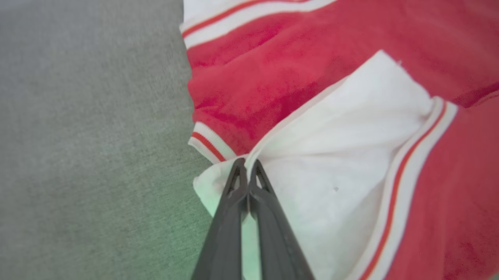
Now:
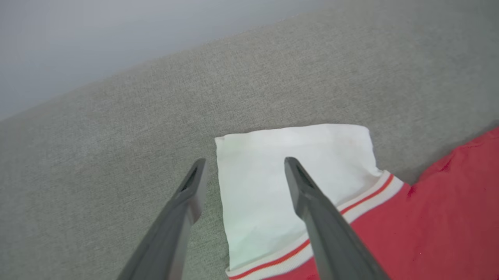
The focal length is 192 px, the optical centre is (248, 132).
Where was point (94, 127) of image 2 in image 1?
[83, 37]
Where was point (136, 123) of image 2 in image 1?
[135, 30]
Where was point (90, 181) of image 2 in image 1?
[76, 97]
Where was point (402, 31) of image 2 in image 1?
out of view
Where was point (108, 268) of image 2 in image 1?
[97, 199]
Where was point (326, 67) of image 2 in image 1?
out of view
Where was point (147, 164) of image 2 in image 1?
[150, 75]
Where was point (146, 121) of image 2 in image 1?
[148, 27]
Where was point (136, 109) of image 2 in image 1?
[135, 15]
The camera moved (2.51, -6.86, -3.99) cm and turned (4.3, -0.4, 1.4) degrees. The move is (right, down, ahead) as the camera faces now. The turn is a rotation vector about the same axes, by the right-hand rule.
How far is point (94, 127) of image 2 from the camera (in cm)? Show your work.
In image 1: (83, 37)
Lens distortion: too large to triangulate
Estimated depth: about 22.3 cm
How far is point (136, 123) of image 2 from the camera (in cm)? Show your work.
In image 1: (135, 30)
Lens distortion: small
Without the rotation = (135, 30) rotated by (-4.3, 0.4, -1.4) degrees = (139, 51)
Shift in y = 51 - 123 = -72 px
Pixels from centre = 51 - 132 = -81 px
Depth = (focal length * move down - pixels from centre * move ahead) / shift = (192 * (-6.86) - (-81) * (-3.99)) / (-72) = (-1317.12 - 323.19) / (-72) = -1640.31 / (-72) = 22.8 cm
